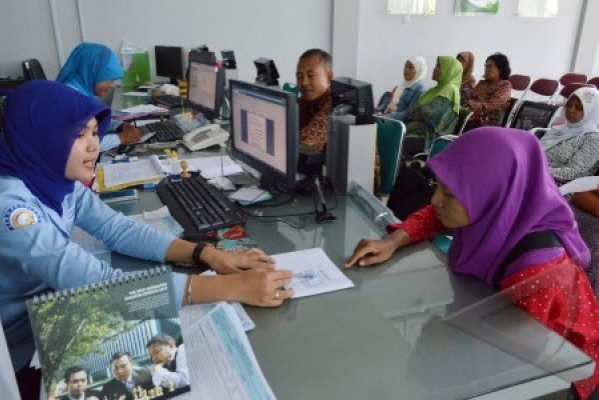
Query: How far is the computer monitor at pixel <264, 133> located from the black keyboard at pixel <198, 204>?
(A) 0.13 meters
(B) 0.33 meters
(C) 0.21 meters
Result: B
Query: Please estimate how far the spot at <215, 293> lies from the printed form at pixel <312, 272>.
(A) 0.20 meters
(B) 0.30 meters
Result: B
Query: How far away from the viewer does the black keyboard at pixel <198, 204> sit?
(A) 4.52 meters
(B) 2.21 meters
(C) 9.21 meters
Result: B
Query: What's the depth to the printed form at pixel <312, 272>?
(A) 0.98 meters
(B) 1.82 meters
(C) 3.38 meters
(D) 6.27 meters
Result: B
Query: What's the distance to the computer monitor at pixel <264, 133> from the camera position?
(A) 14.67 meters
(B) 2.22 meters
(C) 4.17 meters
(D) 7.82 meters
Result: B
